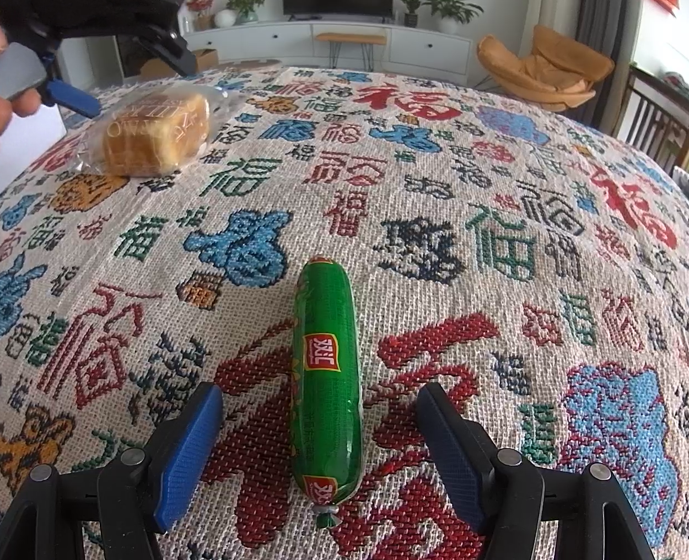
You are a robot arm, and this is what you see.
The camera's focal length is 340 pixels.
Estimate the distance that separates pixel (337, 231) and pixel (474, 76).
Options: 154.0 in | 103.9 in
103.9 in
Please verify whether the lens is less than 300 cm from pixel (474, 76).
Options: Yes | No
Yes
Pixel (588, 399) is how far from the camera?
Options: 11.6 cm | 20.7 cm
11.6 cm
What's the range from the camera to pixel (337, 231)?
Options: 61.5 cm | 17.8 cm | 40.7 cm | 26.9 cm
17.8 cm
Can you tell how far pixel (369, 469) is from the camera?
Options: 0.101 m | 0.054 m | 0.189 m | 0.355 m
0.101 m
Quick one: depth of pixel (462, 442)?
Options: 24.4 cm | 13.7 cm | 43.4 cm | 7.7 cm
7.7 cm
